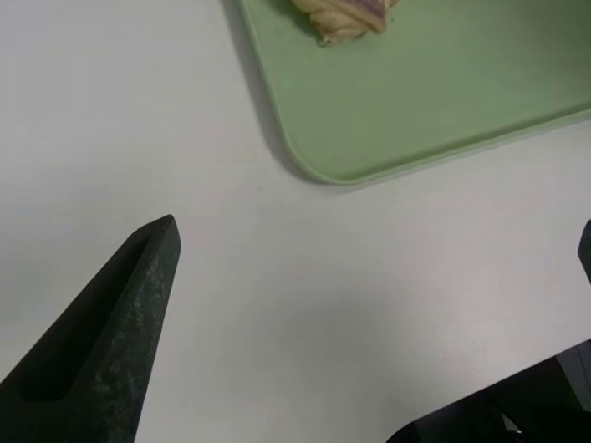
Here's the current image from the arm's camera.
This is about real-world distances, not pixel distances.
line length the spot at pixel [244, 80] to the spot at pixel [518, 249]: 194 mm
distance the spot at pixel [508, 103] to the spot at pixel [418, 297]: 136 mm
depth to the spot at pixel [508, 103]: 333 mm
distance from camera to the spot at pixel [418, 297]: 310 mm
the spot at pixel [175, 287] z distance from camera: 280 mm
depth to the spot at pixel [19, 47]: 273 mm
the spot at pixel [62, 79]/the spot at pixel [518, 249] closer to camera: the spot at pixel [62, 79]
